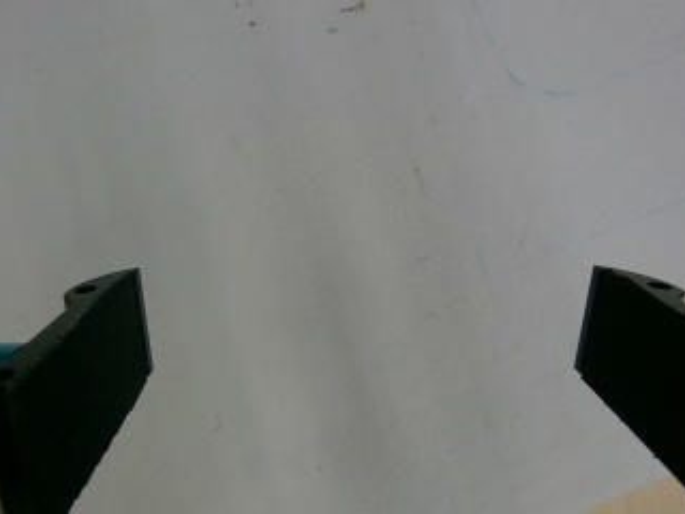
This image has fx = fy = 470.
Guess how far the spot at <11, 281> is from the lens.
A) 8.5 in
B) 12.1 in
A) 8.5 in
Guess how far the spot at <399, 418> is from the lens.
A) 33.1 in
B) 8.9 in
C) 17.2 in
B) 8.9 in
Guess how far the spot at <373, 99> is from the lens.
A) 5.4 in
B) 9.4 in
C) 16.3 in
B) 9.4 in
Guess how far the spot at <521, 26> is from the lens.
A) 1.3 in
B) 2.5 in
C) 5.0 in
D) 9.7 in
D) 9.7 in
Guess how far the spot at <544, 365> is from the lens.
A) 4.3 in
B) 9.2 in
B) 9.2 in
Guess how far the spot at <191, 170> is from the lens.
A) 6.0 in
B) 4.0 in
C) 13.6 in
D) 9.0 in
D) 9.0 in
